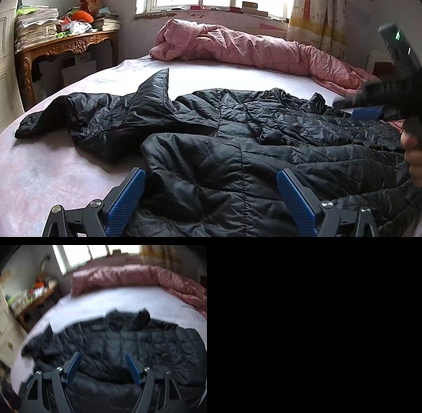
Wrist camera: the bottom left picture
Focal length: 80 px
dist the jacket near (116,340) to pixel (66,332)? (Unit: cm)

Approximately 21.5 centimeters

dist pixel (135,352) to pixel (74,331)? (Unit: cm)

Approximately 24.4 centimeters

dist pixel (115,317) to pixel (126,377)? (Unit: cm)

Approximately 20.7 centimeters

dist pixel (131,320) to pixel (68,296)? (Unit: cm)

Approximately 88.3 centimeters

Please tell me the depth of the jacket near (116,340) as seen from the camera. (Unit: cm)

Approximately 23.1 centimeters

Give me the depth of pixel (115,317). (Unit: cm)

Approximately 28.9 centimeters

